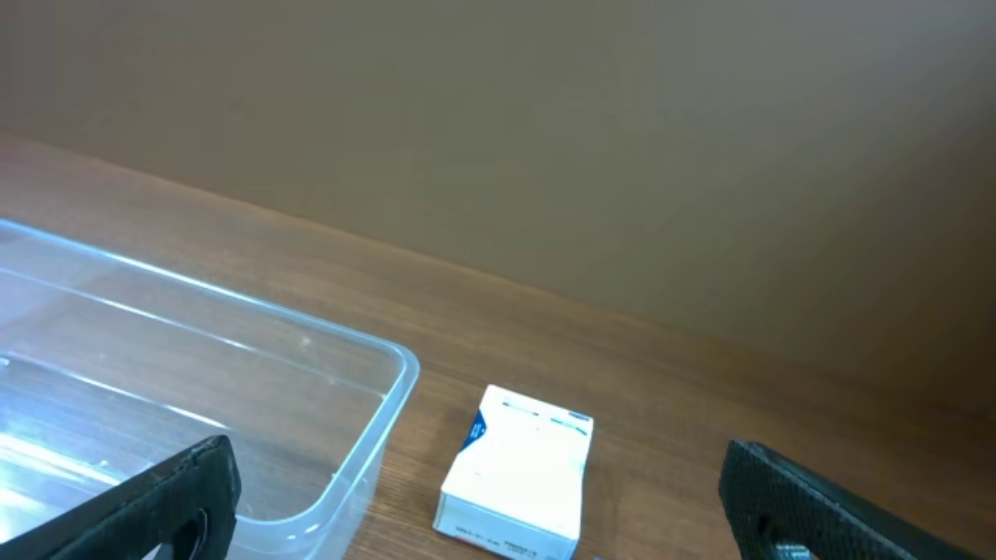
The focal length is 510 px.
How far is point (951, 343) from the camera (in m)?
0.563
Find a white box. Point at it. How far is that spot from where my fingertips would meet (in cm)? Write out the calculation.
Where the fingertips would meet: at (492, 463), depth: about 9.5 cm
White box: at (509, 503), depth: about 27.7 cm
Forward = object depth - fingertip depth = 27.7 - 9.5 = 18.2 cm
Right of the fingertips: about 0.9 cm
Down from the fingertips: about 8.9 cm
Straight-line distance = sqrt(forward^2 + right^2 + down^2) = sqrt(18.2^2 + 0.9^2 + 8.9^2) = 20.3 cm
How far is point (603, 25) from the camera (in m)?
0.507
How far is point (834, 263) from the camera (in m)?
0.553
